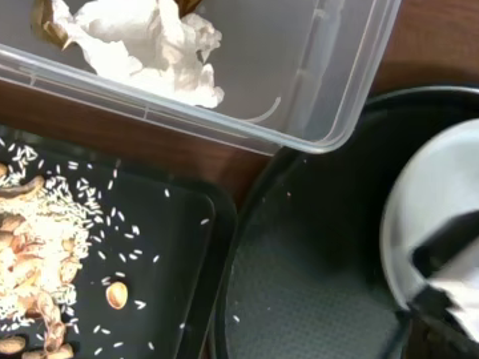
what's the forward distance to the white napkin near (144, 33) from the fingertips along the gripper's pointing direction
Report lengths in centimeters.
21.0 cm in the pointing direction.

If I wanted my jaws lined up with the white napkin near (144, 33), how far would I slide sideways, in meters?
Roughly 0.032 m to the left for the white napkin near (144, 33).

